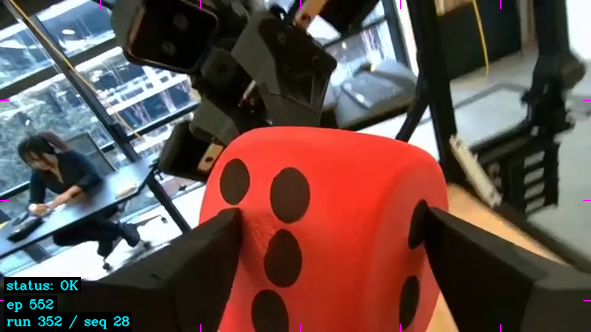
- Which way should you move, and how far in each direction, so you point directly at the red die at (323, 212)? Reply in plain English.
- The offset is 0.1 inches to the left and 0.5 inches up.
